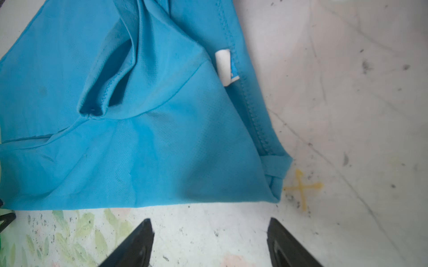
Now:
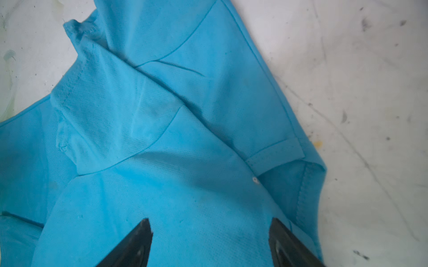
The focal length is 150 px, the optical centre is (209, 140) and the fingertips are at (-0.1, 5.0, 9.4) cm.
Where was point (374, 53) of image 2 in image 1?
[376, 96]
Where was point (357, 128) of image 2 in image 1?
[359, 173]
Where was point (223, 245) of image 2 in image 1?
out of view
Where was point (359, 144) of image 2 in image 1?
[362, 189]
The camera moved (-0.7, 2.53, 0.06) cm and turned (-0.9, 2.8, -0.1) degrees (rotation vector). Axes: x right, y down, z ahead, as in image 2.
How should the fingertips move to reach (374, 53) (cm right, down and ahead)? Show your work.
In image 1: (376, 96)
Lens distortion: small
Without the rotation = (376, 96) rotated by (0.9, -2.8, 0.1) degrees = (361, 96)
Disparity in y = 96 - 53 = 43 px
Pixels from centre = 96 - 140 = -44 px
Depth = (focal length * move down - pixels from centre * move ahead) / disparity = (150 * 2.53 - (-44) * 0.06) / 43 = (379.5 - (-2.64)) / 43 = 382.14 / 43 = 8.9 cm
Right of the camera: about 9.7 cm
Down from the camera: about -4.9 cm
From the fingertips = (right, down, depth) - fingertips = (9.7, -4.9, 8.9) - (-0.1, 5.0, 9.4) = (9.8, -9.9, -0.5) cm
Between the fingers? no
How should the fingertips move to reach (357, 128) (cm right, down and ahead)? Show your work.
In image 1: (359, 173)
Lens distortion: small
Without the rotation = (359, 173) rotated by (0.9, -2.8, 0.1) degrees = (345, 169)
Disparity in y = 169 - 128 = 41 px
Pixels from centre = 169 - 140 = 29 px
Depth = (focal length * move down - pixels from centre * move ahead) / disparity = (150 * 2.53 - 29 * 0.06) / 41 = (379.5 - 1.74) / 41 = 377.76 / 41 = 9.2 cm
Right of the camera = (x - centre x) * depth / focal length = (357 - 209) * 9.2 / 150 = 9.1 cm
Down from the camera = (y - centre y) * depth / focal length = (128 - 140) * 9.2 / 150 = -0.7 cm
From the fingertips = (right, down, depth) - fingertips = (9.1, -0.7, 9.2) - (-0.1, 5.0, 9.4) = (9.2, -5.7, -0.2) cm
Between the fingers? no
